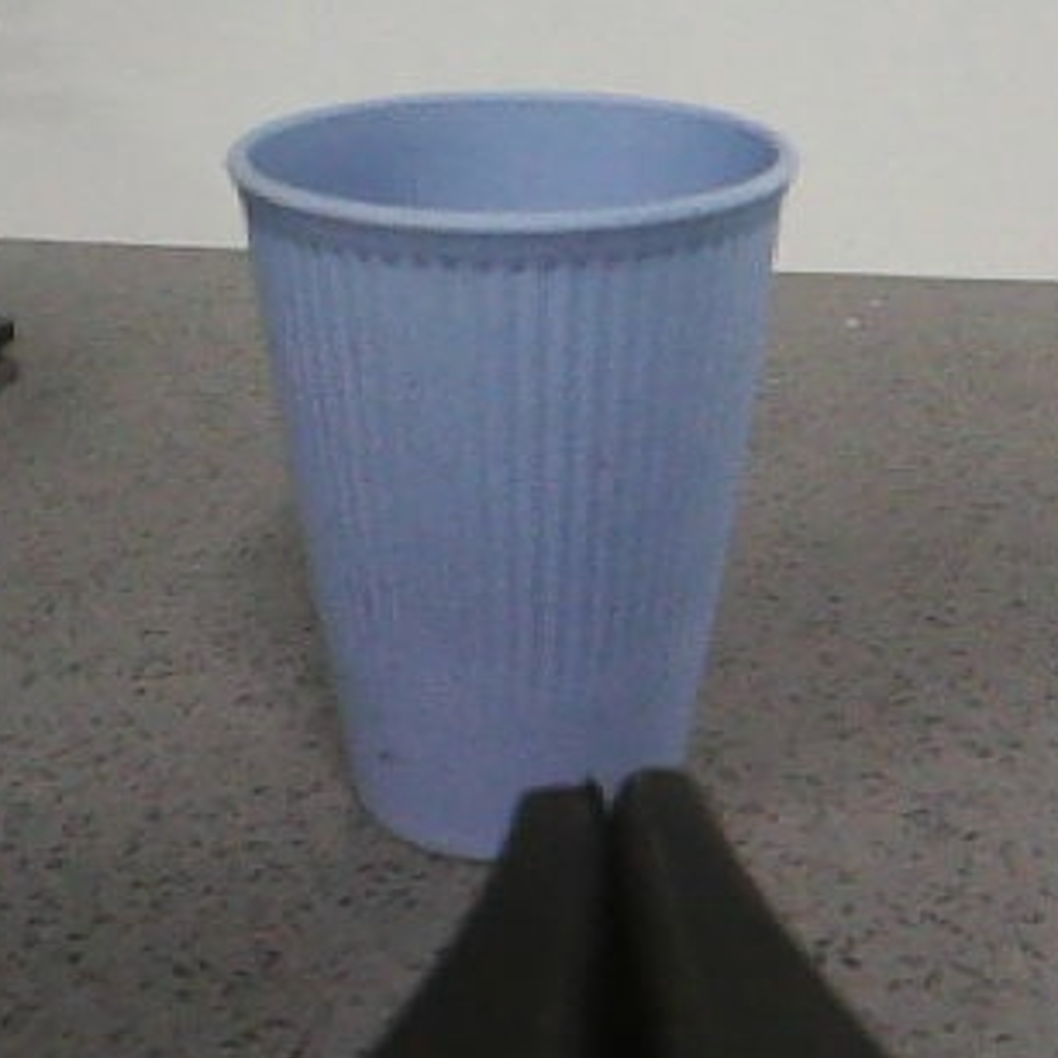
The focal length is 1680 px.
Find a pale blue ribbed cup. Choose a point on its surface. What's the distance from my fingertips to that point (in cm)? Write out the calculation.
Where the fingertips would meet: at (636, 904), depth ≈ 11.7 cm
Pale blue ribbed cup: at (515, 466), depth ≈ 22.8 cm
Forward = object depth − fingertip depth = 22.8 − 11.7 = 11.1 cm
Right of the fingertips ≈ -1.6 cm
Down from the fingertips ≈ -2.9 cm
Straight-line distance = √(forward² + right² + down²) = √(11.1² + (-1.6)² + (-2.9)²) = 11.6 cm
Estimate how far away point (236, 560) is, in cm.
36.4
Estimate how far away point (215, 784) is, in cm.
28.4
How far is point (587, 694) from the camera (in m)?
0.25
